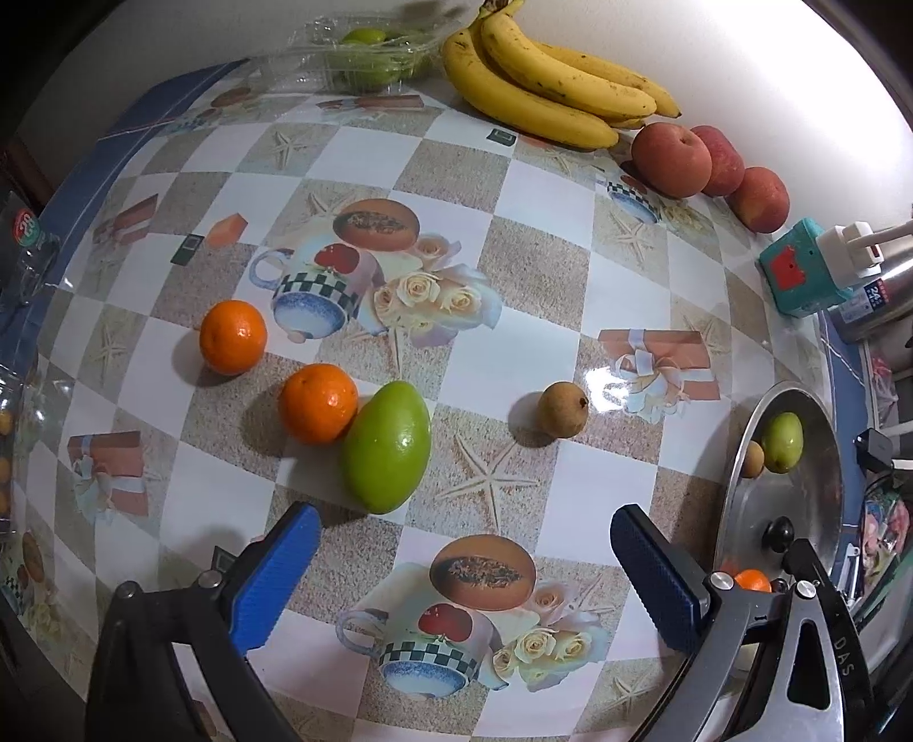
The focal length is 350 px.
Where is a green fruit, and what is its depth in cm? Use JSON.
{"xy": [388, 439], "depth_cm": 13.0}
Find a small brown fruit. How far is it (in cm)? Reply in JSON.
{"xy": [562, 410], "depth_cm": 15.4}
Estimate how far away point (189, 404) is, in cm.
14.9
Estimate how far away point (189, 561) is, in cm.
13.1
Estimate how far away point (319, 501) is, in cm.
15.1
